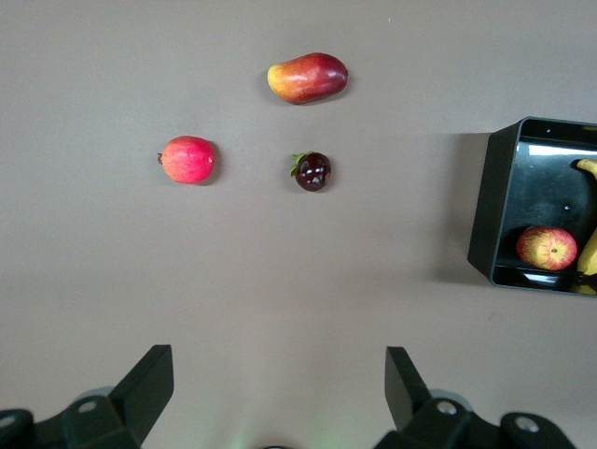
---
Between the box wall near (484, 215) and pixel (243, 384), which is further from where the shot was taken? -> pixel (243, 384)
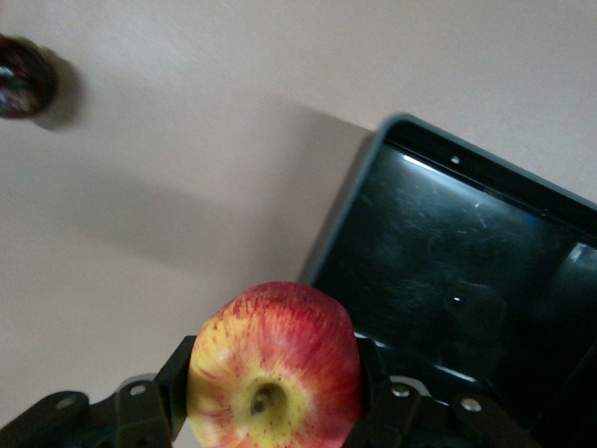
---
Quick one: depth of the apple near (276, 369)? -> 127 mm
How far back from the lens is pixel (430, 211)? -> 329 mm
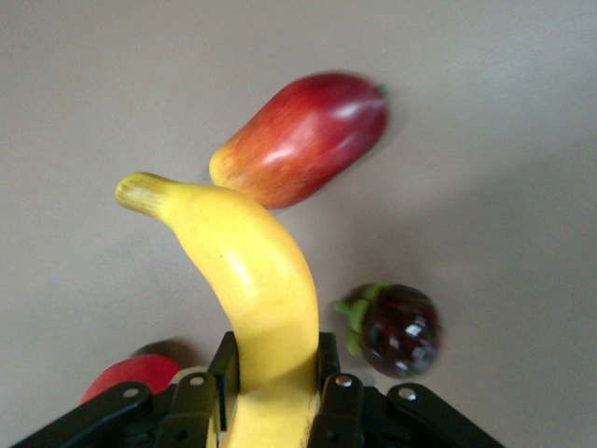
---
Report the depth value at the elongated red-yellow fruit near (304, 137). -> 208 mm
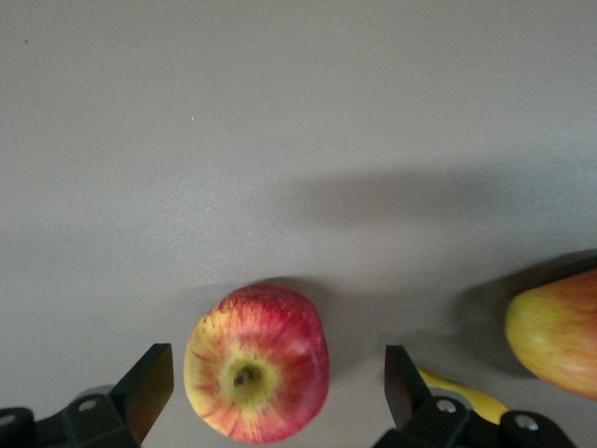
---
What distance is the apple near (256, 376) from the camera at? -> 159 mm
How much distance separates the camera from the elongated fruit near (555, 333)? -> 162 mm
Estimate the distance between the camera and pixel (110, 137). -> 224 mm
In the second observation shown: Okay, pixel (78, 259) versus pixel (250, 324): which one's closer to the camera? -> pixel (250, 324)
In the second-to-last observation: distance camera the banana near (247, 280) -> 135 mm
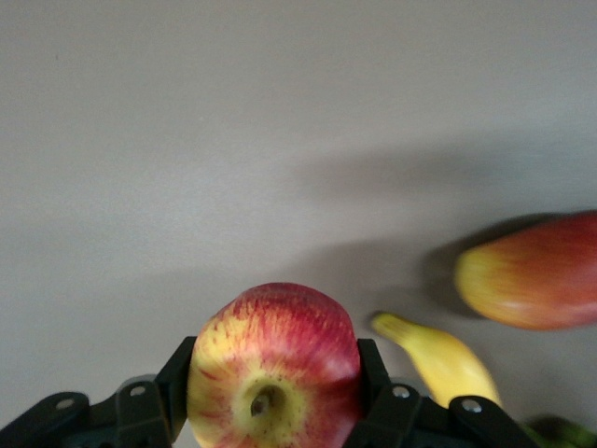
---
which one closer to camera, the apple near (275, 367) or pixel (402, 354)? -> the apple near (275, 367)
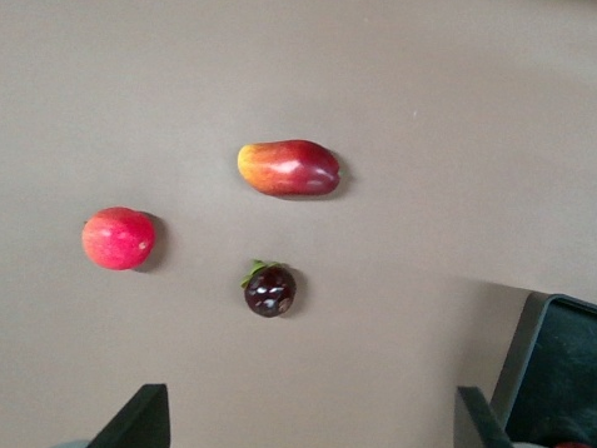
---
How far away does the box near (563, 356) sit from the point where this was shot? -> 518 mm
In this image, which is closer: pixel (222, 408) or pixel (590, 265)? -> pixel (590, 265)
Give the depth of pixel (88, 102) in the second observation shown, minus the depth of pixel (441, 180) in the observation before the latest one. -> 59 mm
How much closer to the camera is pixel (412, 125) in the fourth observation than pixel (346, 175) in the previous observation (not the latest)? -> 52 mm
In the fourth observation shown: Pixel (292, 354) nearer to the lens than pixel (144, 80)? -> yes
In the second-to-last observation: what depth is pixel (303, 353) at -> 127 mm
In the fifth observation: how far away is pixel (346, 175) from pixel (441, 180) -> 66 mm
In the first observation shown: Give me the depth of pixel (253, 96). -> 589 mm
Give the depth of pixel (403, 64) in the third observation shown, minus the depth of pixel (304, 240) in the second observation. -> -88 mm
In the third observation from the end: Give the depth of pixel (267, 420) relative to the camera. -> 157 mm
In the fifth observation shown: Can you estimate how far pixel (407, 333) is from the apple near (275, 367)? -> 147 mm
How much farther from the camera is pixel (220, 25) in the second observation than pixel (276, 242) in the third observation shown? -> 153 mm
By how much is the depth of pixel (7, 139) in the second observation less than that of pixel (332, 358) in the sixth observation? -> 264 mm
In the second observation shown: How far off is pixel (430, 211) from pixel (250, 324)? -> 245 mm
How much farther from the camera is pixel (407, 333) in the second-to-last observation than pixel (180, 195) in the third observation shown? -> 101 mm
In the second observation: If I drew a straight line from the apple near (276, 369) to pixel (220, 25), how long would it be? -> 278 mm
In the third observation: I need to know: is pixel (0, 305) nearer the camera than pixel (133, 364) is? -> no
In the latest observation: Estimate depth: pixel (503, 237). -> 535 mm
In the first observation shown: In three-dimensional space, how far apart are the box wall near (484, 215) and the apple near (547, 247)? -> 102 mm
